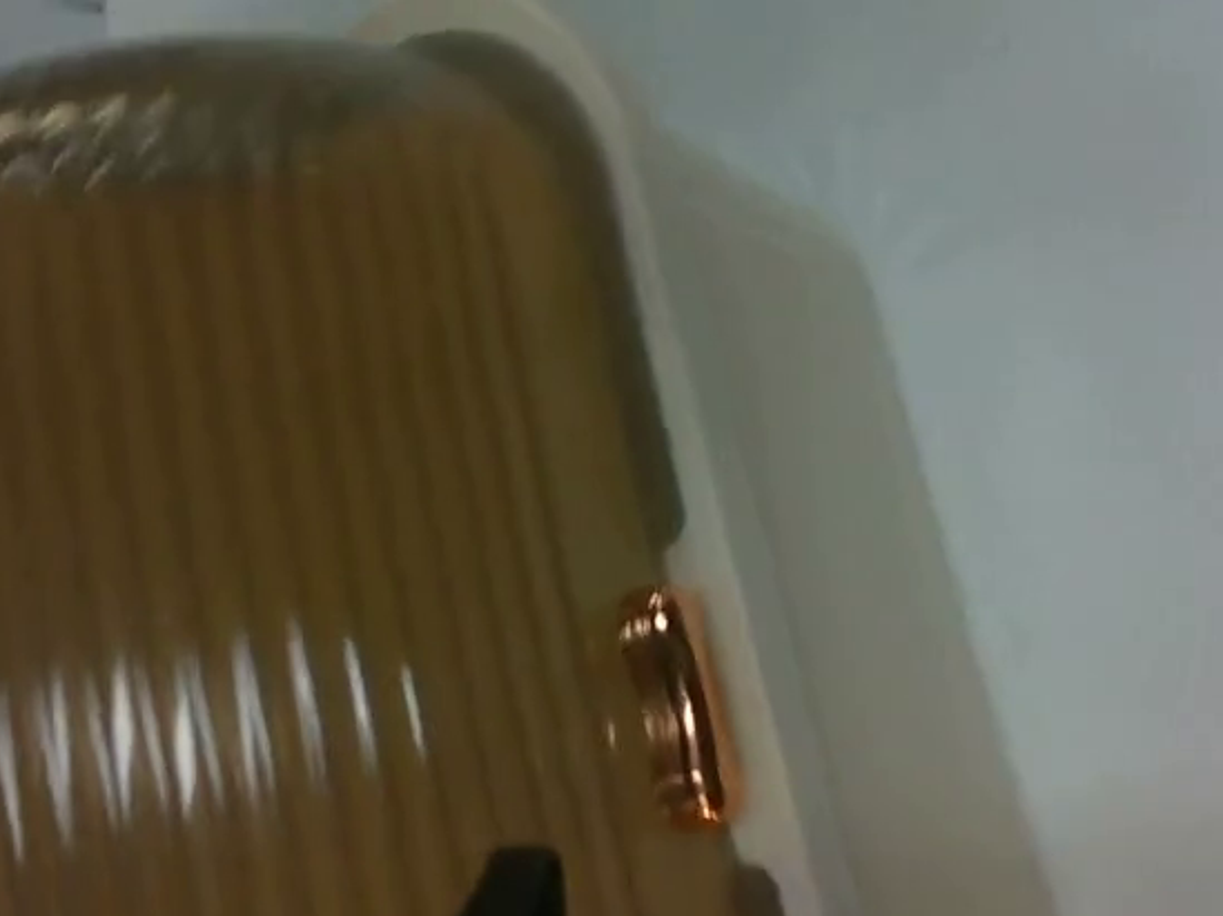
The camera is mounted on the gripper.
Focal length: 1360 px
[request] What size is the shiny copper-coloured handle along its longest edge? I need it in millimeters. Roughly is fine. Use a full sentence.
[reply] Physically, the shiny copper-coloured handle is about 44 mm in length.
[request] Guess how far the shiny copper-coloured handle is from the lens. I need it in millimeters. Roughly is fine. Use a full sentence.
[reply] The shiny copper-coloured handle has a depth from the camera of 251 mm.
[request] For my lab report, what is the width of the shiny copper-coloured handle? I need it in millimeters. Roughly is fine. Use a full sentence.
[reply] The breadth of the shiny copper-coloured handle is about 14 mm.
